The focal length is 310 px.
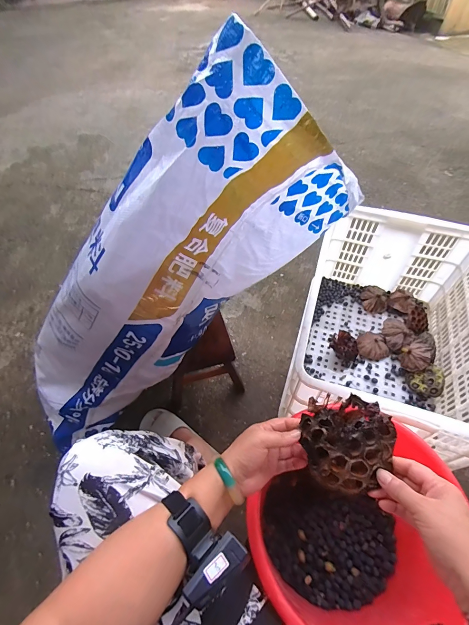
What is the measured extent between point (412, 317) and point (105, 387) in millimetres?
867

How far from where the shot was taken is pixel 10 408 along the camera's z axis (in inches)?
32.67

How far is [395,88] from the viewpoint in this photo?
6.646 ft

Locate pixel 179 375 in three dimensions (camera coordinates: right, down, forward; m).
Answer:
(-0.138, 0.159, 0.765)

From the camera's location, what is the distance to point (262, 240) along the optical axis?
1.588 feet

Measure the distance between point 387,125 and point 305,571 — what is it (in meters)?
2.091

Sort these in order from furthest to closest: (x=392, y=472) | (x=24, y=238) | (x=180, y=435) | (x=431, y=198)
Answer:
(x=431, y=198), (x=24, y=238), (x=180, y=435), (x=392, y=472)

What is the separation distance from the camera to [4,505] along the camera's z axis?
706mm

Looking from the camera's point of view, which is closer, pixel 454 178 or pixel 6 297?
pixel 6 297

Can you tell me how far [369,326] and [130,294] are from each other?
77.0 centimetres

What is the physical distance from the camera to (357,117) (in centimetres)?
183.0

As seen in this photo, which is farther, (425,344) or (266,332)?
(266,332)

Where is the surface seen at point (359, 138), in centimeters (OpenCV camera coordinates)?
(67.7, -94.5, 166.1)

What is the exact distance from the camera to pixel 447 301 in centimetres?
89.6

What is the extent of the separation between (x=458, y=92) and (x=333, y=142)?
3.759 ft

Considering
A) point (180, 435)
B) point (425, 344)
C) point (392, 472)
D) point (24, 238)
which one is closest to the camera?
point (392, 472)

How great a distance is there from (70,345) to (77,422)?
22.9cm

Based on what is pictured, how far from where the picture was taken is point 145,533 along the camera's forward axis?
0.315 meters

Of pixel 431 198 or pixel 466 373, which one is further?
pixel 431 198

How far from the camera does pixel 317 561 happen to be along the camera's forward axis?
57.8cm

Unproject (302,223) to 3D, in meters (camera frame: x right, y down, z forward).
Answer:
(0.108, -0.142, 0.490)

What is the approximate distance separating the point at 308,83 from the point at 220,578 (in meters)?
2.474

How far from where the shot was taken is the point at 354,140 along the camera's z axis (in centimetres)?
164.2
